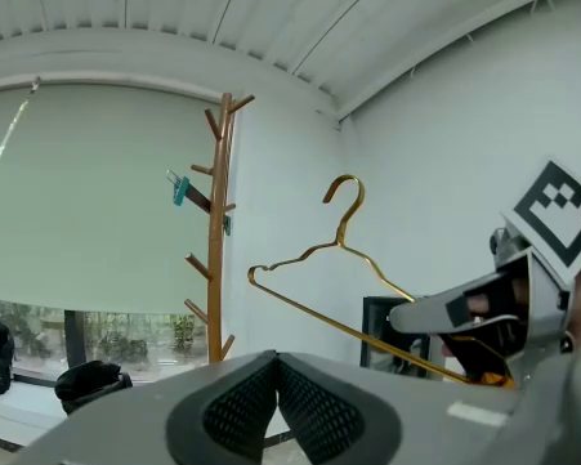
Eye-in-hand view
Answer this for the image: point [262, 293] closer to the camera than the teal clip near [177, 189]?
no

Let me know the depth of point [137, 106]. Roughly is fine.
105 cm

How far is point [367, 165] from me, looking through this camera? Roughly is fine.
162 cm

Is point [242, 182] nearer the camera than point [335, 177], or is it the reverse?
point [242, 182]

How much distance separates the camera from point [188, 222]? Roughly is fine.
111 cm

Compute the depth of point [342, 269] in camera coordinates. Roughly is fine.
146 cm

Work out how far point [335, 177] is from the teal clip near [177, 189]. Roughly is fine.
150 cm

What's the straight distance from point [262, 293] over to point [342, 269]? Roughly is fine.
69 cm

